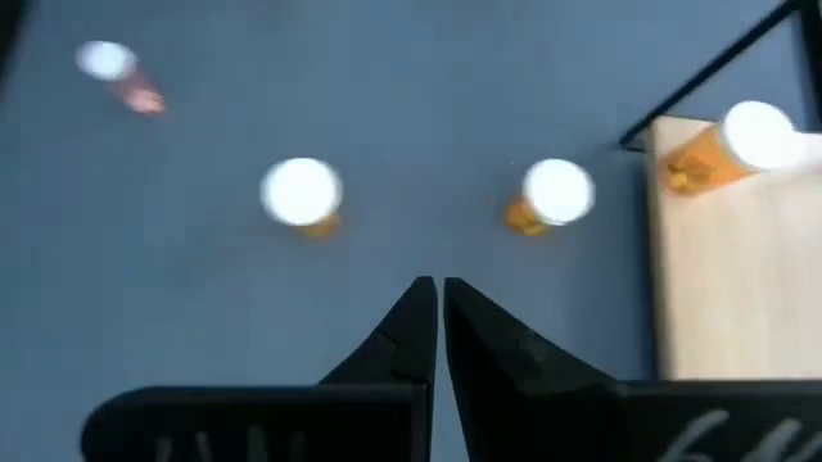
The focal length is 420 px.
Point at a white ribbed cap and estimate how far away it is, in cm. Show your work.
Location: (107, 59)
Opposite edges: (106, 41), (106, 80)
Size in pixels = 80 - 41 = 39 px
True size ≈ 2.6 cm
Distance = focal length * true size / size in pixels = 420 * 2.6 / 39 = 28.0 cm
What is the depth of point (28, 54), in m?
0.340
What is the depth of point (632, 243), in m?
0.342
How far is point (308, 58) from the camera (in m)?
0.361
